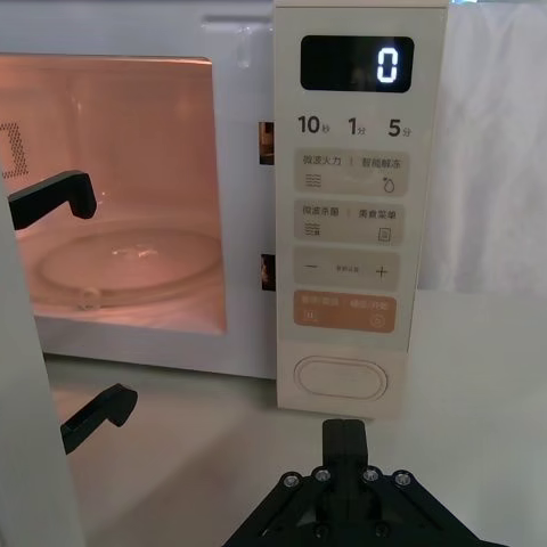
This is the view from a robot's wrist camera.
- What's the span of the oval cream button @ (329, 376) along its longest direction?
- 6 centimetres
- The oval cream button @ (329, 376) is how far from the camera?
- 28 centimetres
